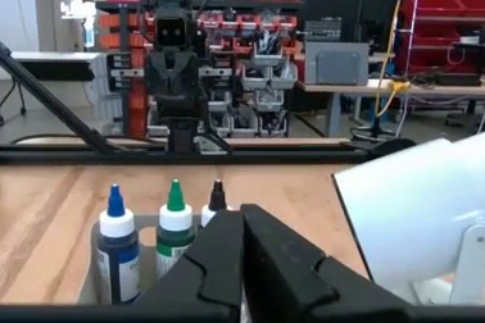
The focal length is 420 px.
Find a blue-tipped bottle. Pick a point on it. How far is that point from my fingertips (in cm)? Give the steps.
Where the fingertips would meet: at (240, 218), depth ≈ 10.9 cm
Blue-tipped bottle: at (118, 249), depth ≈ 31.2 cm
Forward = object depth - fingertip depth = 31.2 - 10.9 = 20.3 cm
Right of the fingertips ≈ -7.1 cm
Down from the fingertips ≈ 5.7 cm
Total distance = √(forward² + right² + down²) = √(20.3² + (-7.1)² + 5.7²) = 22.2 cm
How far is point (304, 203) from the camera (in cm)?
60.8
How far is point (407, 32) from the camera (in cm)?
387.2
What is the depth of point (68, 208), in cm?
58.3
